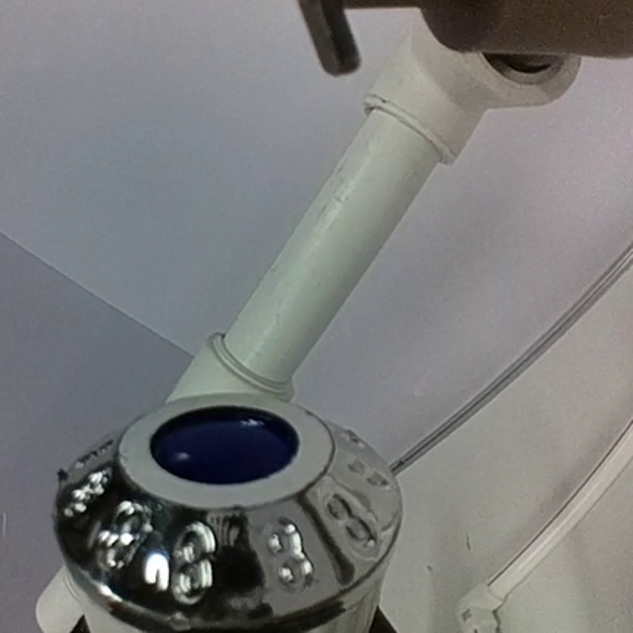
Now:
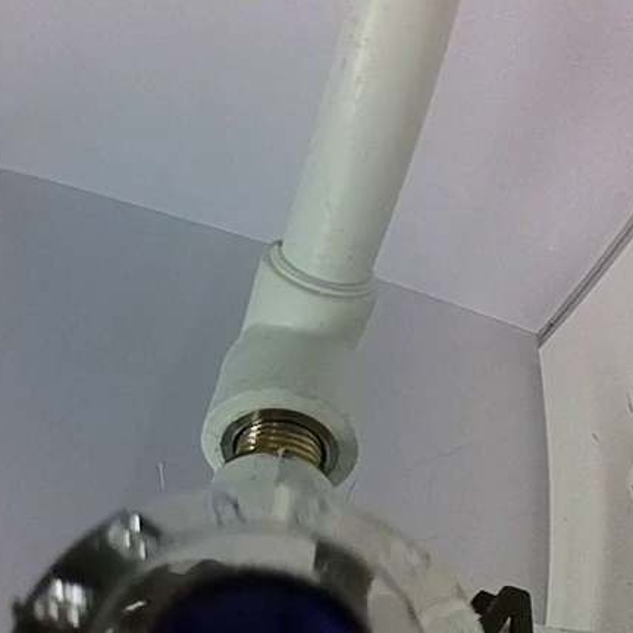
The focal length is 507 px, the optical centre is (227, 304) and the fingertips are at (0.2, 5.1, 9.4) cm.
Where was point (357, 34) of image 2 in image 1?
[340, 191]
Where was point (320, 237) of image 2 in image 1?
[262, 338]
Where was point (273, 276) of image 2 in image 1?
[214, 361]
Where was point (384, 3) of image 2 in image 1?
[368, 174]
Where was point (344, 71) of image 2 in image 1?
[321, 216]
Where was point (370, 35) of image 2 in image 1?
[350, 195]
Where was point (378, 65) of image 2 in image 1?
[347, 219]
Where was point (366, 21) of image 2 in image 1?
[350, 183]
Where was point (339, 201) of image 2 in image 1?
[286, 315]
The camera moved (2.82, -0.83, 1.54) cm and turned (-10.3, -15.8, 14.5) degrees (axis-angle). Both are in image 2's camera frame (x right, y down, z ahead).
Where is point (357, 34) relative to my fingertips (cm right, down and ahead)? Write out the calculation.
In image 1: (340, 191)
Lens distortion: too large to triangulate
Estimated depth ≈ 11.2 cm
Right of the camera ≈ 3.3 cm
Down from the camera ≈ -6.8 cm
From the fingertips = (right, down, depth) − fingertips = (3.3, -6.8, 11.2) − (0.2, 5.1, 9.4) = (3.1, -11.9, 1.8) cm
Would closing now pinch that exact spot? no
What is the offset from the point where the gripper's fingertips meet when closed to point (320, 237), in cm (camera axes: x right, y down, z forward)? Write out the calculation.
In image 1: (262, 338)
Lens distortion: small
Without the rotation = (262, 338) rotated by (10.3, 15.8, -14.5) degrees = (405, 217)
Shift in x = 405 − 320 = 85 px
Pixels from centre = 405 − 227 = 178 px
Depth = (focal length × move right − pixels from centre × move ahead) / shift = (507 × 2.82 − 178 × 1.54) / 85 = (1429.74 − 274.12) / 85 = 1155.62 / 85 = 13.6 cm
Right of the camera = (x − centre x) × depth / focal length = (320 − 227) × 13.6 / 507 = 2.5 cm
Down from the camera = (y − centre y) × depth / focal length = (237 − 304) × 13.6 / 507 = -1.8 cm
From the fingertips = (right, down, depth) − fingertips = (2.5, -1.8, 13.6) − (0.2, 5.1, 9.4) = (2.3, -6.9, 4.2) cm
Would closing now pinch that exact spot? no
